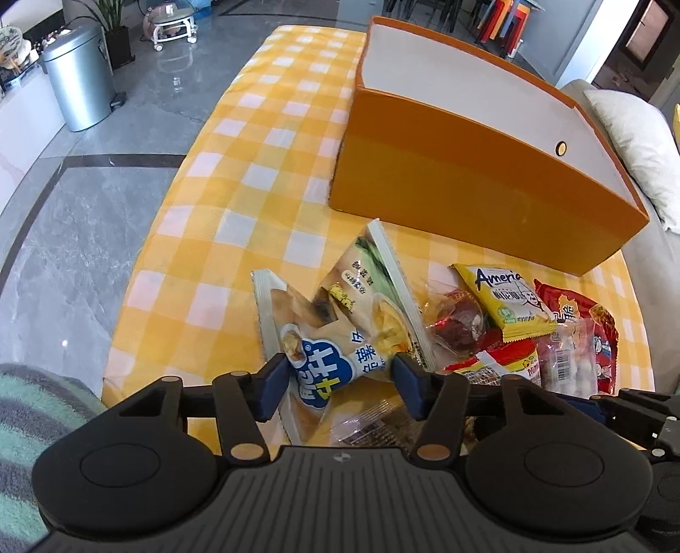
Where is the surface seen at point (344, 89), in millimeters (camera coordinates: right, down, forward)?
(3, -255, 359)

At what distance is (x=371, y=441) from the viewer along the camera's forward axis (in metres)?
0.175

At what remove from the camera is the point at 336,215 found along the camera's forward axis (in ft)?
0.843

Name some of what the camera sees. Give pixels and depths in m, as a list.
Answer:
- chip bag (340, 332): 0.137 m
- orange cardboard box (468, 187): 0.213 m
- yellow-checked tablecloth (238, 179): 0.255 m

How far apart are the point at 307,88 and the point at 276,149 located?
135 millimetres

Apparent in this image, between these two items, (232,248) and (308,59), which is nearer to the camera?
(232,248)

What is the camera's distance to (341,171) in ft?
0.720

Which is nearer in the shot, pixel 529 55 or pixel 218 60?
pixel 218 60

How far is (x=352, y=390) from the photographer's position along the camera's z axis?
0.639 feet

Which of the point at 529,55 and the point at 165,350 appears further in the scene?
the point at 529,55

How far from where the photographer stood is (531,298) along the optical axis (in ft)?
0.712

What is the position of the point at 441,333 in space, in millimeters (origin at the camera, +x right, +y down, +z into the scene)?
(66, 33, 204)

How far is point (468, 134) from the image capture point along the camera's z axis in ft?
0.568

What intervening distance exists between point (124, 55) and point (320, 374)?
1.846m

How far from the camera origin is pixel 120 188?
705mm

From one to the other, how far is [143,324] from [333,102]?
1.037 feet

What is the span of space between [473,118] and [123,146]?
3.289 ft

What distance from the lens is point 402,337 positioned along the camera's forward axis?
153 mm
